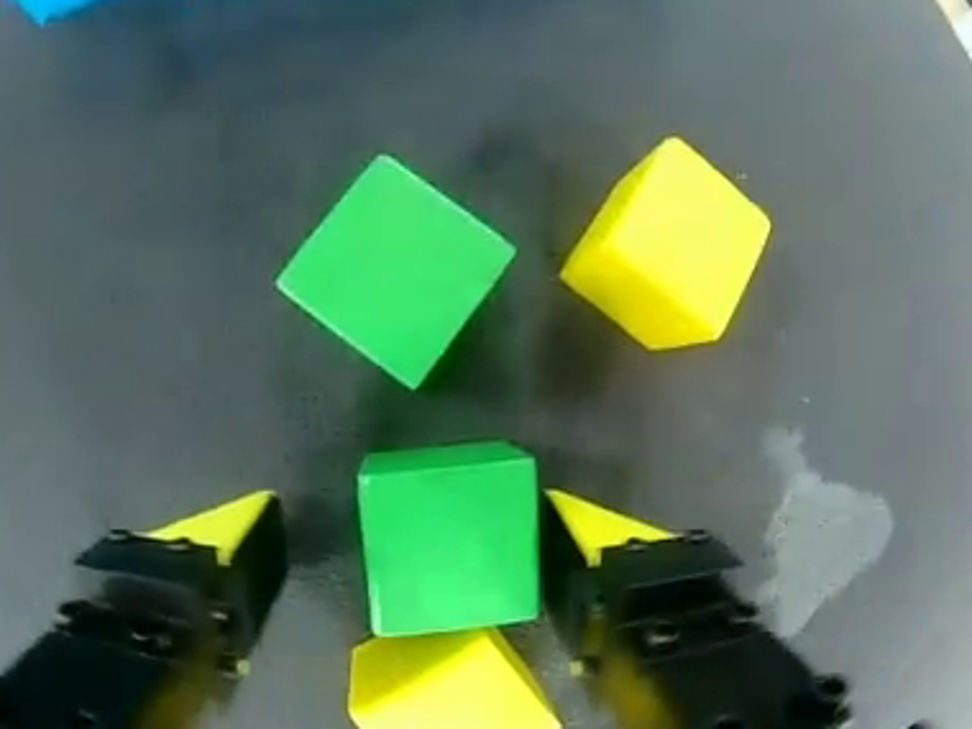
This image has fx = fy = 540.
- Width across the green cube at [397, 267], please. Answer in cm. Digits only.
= 3
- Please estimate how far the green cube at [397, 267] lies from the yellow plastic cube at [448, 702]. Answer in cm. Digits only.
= 7
